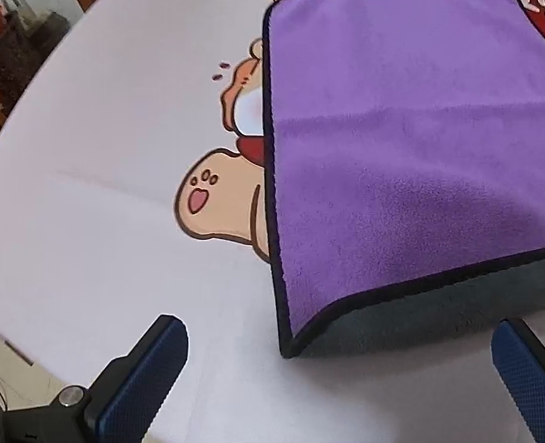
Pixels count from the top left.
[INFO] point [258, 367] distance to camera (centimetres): 20.9
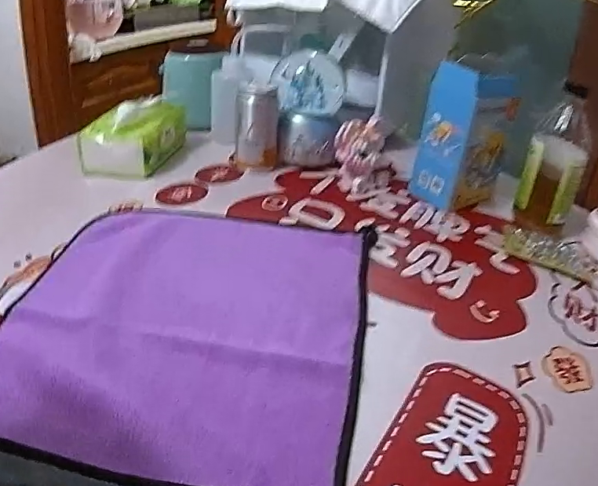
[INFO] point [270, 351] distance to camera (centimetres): 34.3
